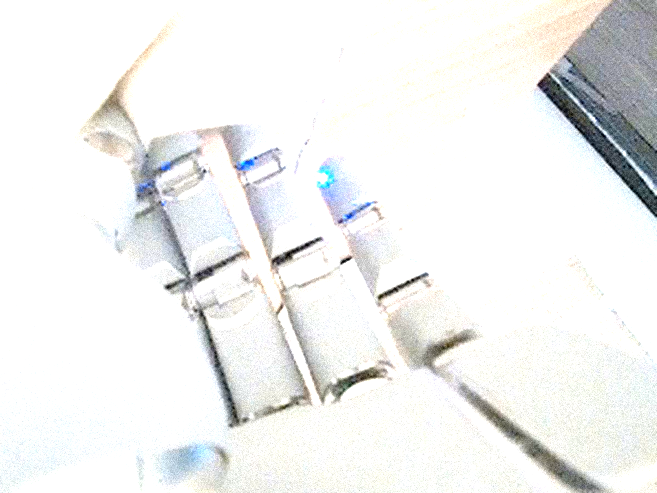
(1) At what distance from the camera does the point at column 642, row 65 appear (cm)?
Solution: 166.0 cm.
